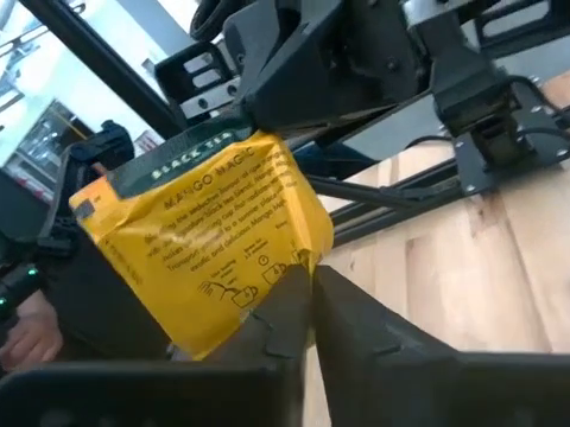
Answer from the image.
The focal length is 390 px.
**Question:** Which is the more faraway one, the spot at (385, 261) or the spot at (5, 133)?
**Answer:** the spot at (5, 133)

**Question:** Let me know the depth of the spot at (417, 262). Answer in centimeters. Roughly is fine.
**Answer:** ~53 centimeters

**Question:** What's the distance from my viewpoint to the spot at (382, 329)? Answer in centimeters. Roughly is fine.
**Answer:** ~7 centimeters

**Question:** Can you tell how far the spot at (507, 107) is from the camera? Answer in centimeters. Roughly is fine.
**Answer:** ~46 centimeters

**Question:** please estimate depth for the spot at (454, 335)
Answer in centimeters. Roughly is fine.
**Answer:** ~42 centimeters

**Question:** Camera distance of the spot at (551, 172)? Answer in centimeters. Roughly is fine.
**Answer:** ~48 centimeters

